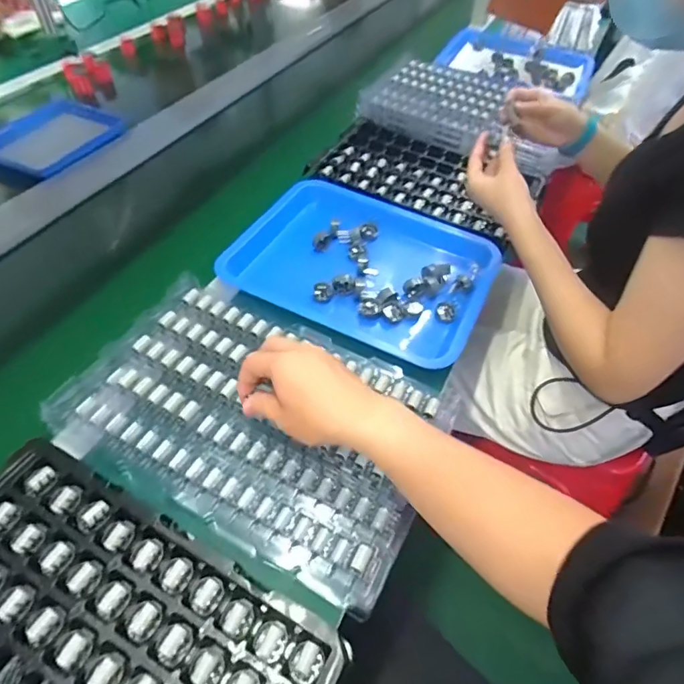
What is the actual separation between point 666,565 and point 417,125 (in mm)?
793

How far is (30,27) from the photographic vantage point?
107.5 cm

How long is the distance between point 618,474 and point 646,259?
0.473m

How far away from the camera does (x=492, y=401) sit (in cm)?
76.2

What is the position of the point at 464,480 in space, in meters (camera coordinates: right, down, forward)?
(0.099, 0.113, 0.388)

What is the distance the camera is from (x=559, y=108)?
0.690 meters

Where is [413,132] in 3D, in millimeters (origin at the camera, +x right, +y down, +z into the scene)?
(132, -389, 887)

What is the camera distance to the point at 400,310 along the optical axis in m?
0.621

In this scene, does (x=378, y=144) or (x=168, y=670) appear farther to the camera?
(x=378, y=144)

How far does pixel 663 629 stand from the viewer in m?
0.263

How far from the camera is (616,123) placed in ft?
4.317

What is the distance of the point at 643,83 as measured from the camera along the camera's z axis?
3.923ft

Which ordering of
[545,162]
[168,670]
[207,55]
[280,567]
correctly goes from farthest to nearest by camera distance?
[207,55] > [545,162] > [280,567] > [168,670]

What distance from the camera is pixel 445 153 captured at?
2.784 feet

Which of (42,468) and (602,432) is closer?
(42,468)

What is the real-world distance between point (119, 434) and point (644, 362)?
0.545m

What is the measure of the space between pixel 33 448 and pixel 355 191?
556mm

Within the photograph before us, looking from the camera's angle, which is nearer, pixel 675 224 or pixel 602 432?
pixel 675 224

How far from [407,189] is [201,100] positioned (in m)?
1.256

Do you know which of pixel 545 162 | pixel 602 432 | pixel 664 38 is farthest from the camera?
pixel 545 162

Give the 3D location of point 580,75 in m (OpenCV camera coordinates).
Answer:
(0.549, -0.614, 1.100)

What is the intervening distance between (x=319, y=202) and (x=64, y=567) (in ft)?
1.851

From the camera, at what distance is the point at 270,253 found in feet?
2.197
